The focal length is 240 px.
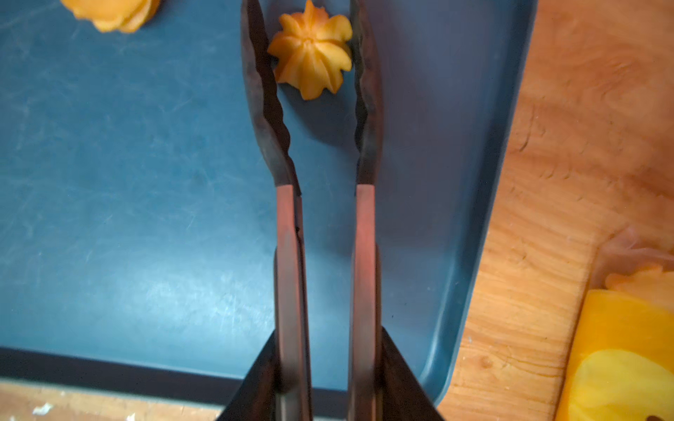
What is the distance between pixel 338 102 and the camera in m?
0.133

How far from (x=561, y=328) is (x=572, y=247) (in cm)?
5.2

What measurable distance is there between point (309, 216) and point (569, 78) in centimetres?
17.9

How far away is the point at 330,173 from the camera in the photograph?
0.137 metres

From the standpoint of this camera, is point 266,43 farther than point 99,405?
No

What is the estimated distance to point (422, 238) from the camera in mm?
145

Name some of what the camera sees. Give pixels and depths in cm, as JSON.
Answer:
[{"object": "rounded cookie", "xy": [109, 14], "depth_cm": 10.8}, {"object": "flower cookie", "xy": [311, 50], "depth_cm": 11.3}]

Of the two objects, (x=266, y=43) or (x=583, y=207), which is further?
(x=583, y=207)

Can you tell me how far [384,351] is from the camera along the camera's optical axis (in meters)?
0.078

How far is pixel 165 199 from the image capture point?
0.133m

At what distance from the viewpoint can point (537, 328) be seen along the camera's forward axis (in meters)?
0.160

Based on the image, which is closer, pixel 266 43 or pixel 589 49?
pixel 266 43

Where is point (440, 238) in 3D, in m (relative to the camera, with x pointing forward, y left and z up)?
(0.146, -0.069, -0.019)

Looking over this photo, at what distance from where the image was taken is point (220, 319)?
0.142 meters

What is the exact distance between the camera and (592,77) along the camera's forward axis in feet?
0.479

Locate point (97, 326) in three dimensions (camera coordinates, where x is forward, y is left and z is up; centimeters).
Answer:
(13.9, 13.7, -6.7)

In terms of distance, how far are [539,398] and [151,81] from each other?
30.9 centimetres

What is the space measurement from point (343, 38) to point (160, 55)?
9.7 centimetres
